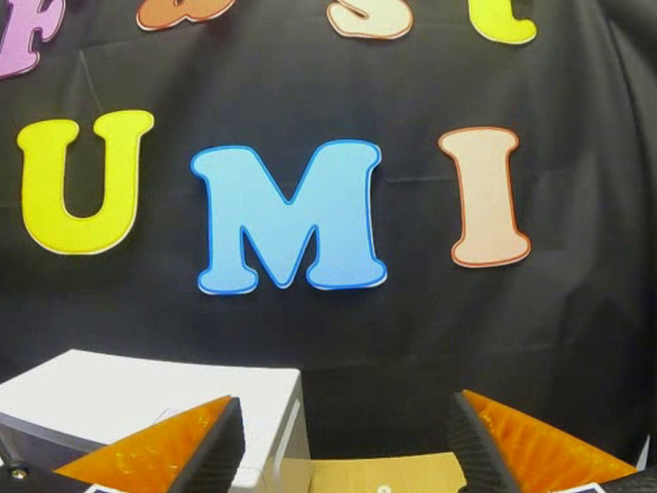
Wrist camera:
The depth of the microwave at pixel (124, 395) exceeds that of pixel (82, 429) by 10cm.
In this image, the depth of pixel (516, 434) is roughly 11cm.
From where the picture was taken, pixel (481, 425) is about 12cm away.
The estimated depth of pixel (48, 72) from the camera is 67cm.
The actual distance between the microwave at pixel (124, 395) and pixel (499, 168) is close to 76cm.
In this image, the depth of pixel (499, 168) is roughly 74cm.
